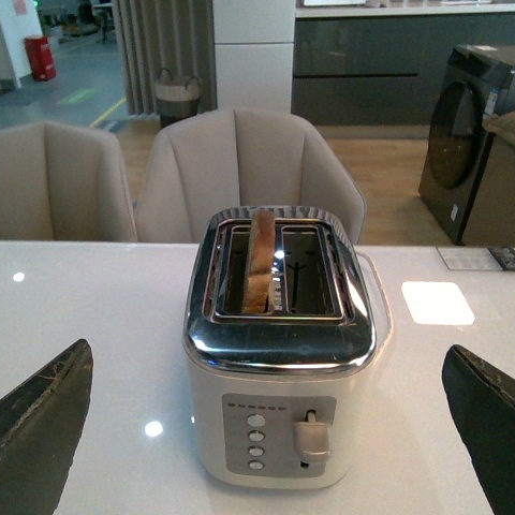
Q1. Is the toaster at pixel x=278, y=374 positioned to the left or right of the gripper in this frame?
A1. Right, I think.

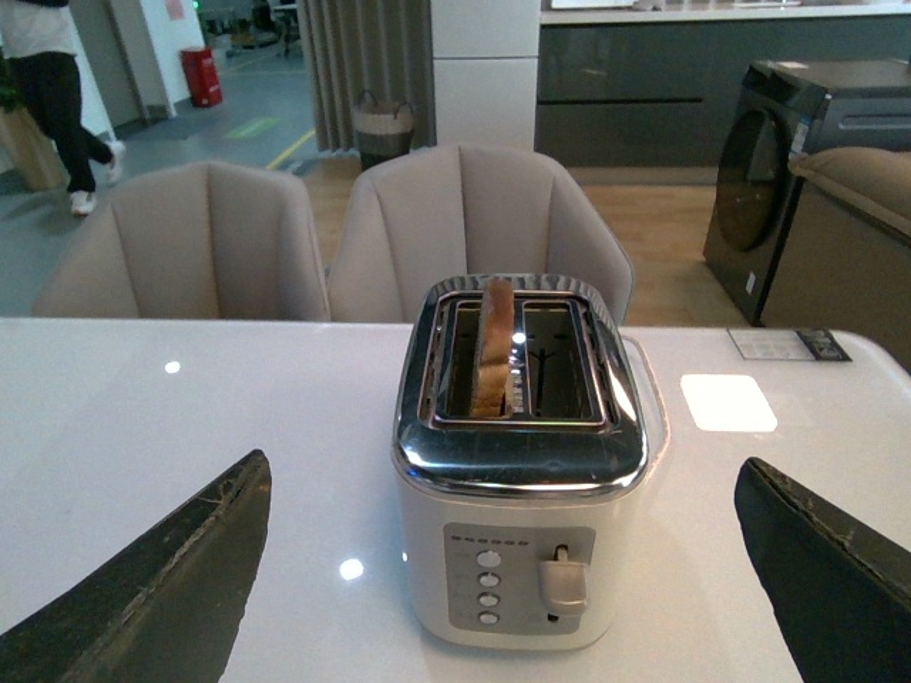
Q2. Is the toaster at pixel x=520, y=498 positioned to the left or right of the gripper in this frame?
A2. Right, I think.

